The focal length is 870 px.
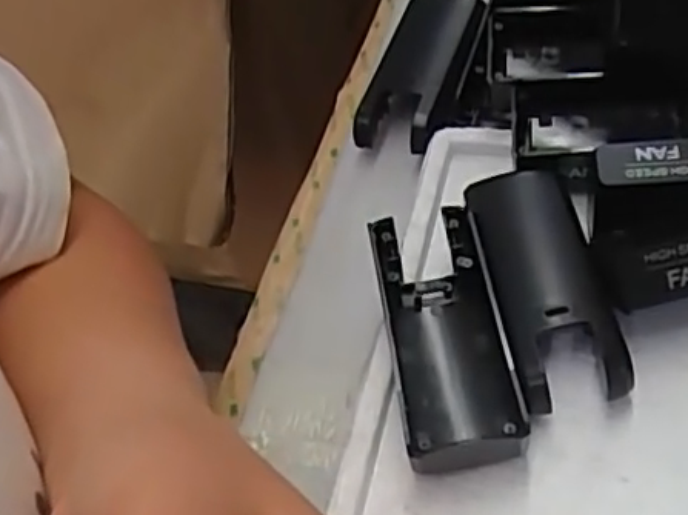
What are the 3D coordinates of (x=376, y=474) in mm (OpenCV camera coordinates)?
(12, 80, 316)

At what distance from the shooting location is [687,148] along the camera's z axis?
0.340m

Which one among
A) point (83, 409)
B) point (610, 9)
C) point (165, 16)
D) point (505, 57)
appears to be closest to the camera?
point (83, 409)

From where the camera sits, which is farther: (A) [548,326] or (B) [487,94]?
(B) [487,94]

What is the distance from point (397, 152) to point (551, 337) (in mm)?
148

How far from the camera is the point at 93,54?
78.1 centimetres

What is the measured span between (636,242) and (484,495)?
0.363 feet

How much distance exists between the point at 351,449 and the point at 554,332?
0.290 feet

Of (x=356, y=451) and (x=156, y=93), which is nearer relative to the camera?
(x=356, y=451)

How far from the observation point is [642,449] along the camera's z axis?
305 mm

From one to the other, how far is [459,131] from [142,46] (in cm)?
41.6

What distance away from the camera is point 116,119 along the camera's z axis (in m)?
0.812

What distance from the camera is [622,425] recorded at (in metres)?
0.311

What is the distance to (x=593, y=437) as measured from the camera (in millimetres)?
310

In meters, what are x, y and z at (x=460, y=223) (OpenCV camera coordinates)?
(0.047, -0.014, 0.349)

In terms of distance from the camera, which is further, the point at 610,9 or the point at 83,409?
the point at 610,9

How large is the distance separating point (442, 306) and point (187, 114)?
0.477 m

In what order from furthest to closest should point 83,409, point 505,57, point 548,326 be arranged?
1. point 505,57
2. point 548,326
3. point 83,409

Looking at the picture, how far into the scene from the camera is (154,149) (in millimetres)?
807

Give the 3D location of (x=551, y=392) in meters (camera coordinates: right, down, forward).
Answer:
(0.077, 0.050, 0.314)

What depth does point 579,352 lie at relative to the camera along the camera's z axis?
31.7 centimetres

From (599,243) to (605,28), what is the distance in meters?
0.132

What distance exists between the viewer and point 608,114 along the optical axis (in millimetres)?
392
